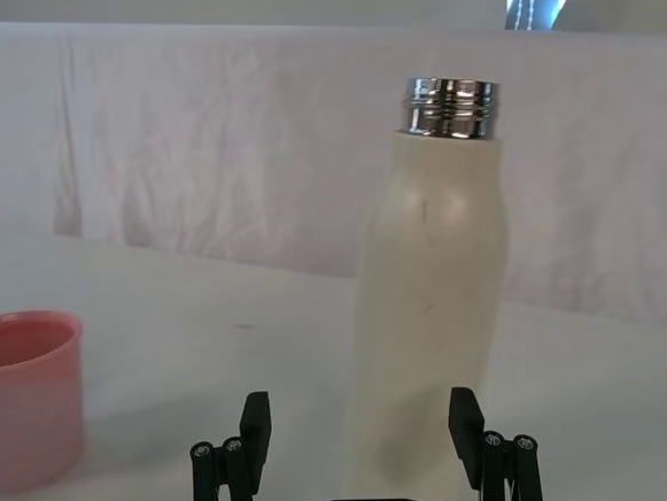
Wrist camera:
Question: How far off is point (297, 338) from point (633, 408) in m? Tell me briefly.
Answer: Roughly 0.288m.

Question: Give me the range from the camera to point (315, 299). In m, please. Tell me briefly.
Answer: 0.521m.

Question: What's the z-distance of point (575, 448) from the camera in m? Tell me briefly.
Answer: 0.302m, roughly.

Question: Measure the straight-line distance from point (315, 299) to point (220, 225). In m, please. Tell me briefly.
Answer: approx 0.243m

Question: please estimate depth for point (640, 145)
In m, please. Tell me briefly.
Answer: It's about 0.509m away.

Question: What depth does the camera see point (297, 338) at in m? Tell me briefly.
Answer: Somewhere near 0.434m.

